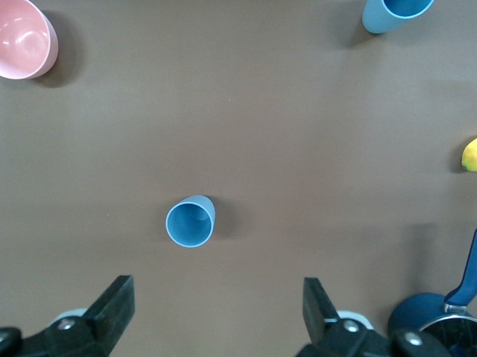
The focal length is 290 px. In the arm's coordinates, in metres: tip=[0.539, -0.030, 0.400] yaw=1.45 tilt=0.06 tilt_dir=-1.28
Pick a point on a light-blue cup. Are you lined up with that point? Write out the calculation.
Light-blue cup: pixel (191, 219)
Spot straight below the gripper: (244, 181)
Offset right in the picture ≈ -0.101 m
Offset up in the picture ≈ -0.071 m
Picture right, in the arm's axes = (cos(yaw), sin(yaw)) = (cos(1.45), sin(1.45)) = (0.121, 0.993)
Picture up, in the arm's axes = (-sin(yaw), cos(yaw)) = (-0.993, 0.121)
Move = offset right × picture right + offset up × picture up = -0.101 × (0.121, 0.993) + (-0.071) × (-0.993, 0.121) = (0.058, -0.109) m
Target = tip + move = (0.539, -0.030) + (0.058, -0.109) = (0.597, -0.139) m
Distance to move = √(0.058² + (-0.109)²) = 0.123 m
Lined up (within 0.02 m)? 0.123 ≥ 0.02, so no
